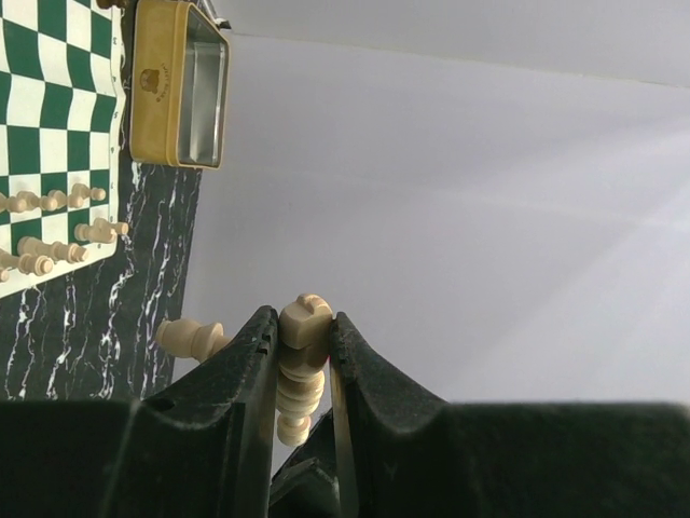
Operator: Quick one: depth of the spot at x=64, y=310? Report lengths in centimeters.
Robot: 43 centimeters or so.
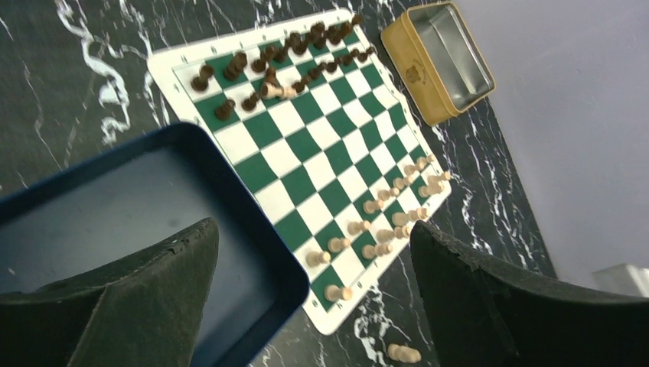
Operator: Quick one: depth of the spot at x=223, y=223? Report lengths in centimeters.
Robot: 31 centimeters or so.
